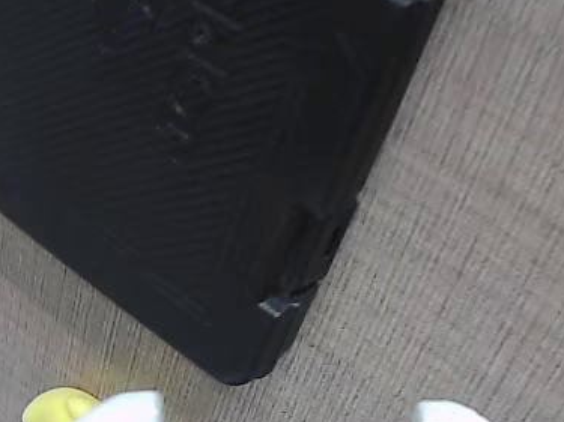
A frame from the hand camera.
Prompt: Is the spot at pixel column 391, row 198 more distant from the camera than 4 in? True or false?
Response: True

Prompt: i need the depth for the spot at pixel column 160, row 195
In inches, please.
Response: That's 7.1 in.

Prompt: How far from the camera would you say the spot at pixel column 466, row 92 is (inches)?
Response: Around 6.0 in.

Prompt: Which is nearest the camera out of the spot at pixel column 242, row 415 and the spot at pixel column 453, row 290?
Response: The nearer one is the spot at pixel column 453, row 290.

Prompt: What's the distance to the spot at pixel column 297, row 410 from the camera position (inches)?
Response: Close to 7.9 in.

Prompt: Is the spot at pixel column 414, row 391 less than 10 in out from the lens? True or false?
Response: True

